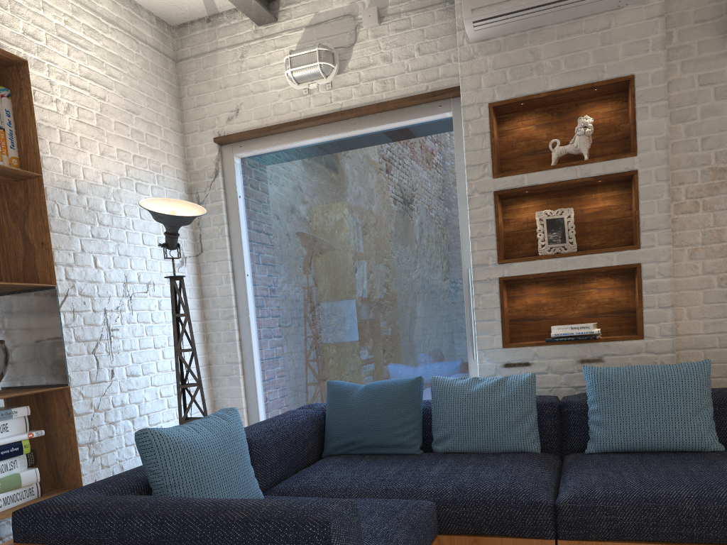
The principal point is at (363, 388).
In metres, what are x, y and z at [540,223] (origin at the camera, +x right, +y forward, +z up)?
(0.92, 3.23, 0.86)

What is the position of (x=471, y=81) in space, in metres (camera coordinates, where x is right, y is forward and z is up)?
(0.55, 3.17, 1.57)

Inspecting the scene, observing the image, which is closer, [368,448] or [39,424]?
[39,424]

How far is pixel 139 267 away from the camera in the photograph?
11.5 ft

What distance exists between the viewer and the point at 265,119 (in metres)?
3.76

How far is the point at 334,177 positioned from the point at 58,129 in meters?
1.51

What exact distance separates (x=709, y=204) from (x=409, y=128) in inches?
64.7

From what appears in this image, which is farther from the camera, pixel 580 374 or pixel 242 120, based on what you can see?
pixel 242 120

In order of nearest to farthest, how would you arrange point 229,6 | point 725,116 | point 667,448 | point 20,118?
point 20,118 < point 667,448 < point 725,116 < point 229,6

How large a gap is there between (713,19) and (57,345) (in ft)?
10.9

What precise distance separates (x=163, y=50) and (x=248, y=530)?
3.47 metres

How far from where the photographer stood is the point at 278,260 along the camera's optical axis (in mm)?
3954

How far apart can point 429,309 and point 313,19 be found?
1.80m

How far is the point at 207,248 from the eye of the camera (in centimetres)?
401

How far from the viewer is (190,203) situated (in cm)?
328

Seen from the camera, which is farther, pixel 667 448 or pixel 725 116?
pixel 725 116

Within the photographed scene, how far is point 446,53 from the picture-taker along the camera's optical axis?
336 centimetres

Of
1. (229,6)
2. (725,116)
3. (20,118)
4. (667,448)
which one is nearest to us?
(20,118)

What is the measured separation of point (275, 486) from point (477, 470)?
34.7 inches

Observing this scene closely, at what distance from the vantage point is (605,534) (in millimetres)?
2182

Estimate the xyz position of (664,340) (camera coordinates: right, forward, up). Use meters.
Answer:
(1.47, 3.01, 0.23)

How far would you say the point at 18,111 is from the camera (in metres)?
2.39

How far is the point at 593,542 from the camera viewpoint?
2.22 meters
